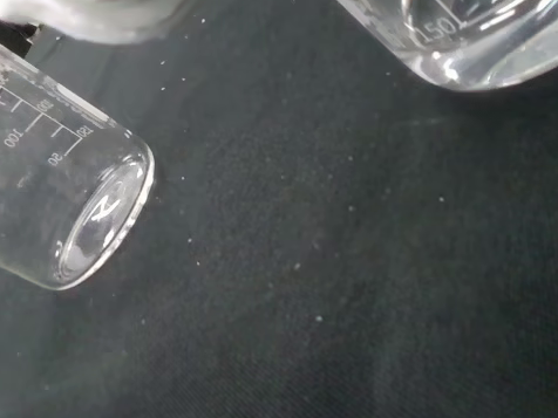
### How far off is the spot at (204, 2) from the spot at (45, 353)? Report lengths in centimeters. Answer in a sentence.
In the real scene, the spot at (45, 353) and the spot at (204, 2) are separated by 16.6 centimetres, point to point.

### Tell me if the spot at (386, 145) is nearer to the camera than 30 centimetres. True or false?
true

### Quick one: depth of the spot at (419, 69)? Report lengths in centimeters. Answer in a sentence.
The spot at (419, 69) lies at roughly 14.0 centimetres from the camera.

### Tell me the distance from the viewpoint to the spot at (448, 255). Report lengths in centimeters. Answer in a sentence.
Relative to the camera, the spot at (448, 255) sits at a depth of 12.0 centimetres.

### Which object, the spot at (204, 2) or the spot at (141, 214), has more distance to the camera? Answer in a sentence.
Given the spot at (204, 2) and the spot at (141, 214), the farther one from the lens is the spot at (204, 2).

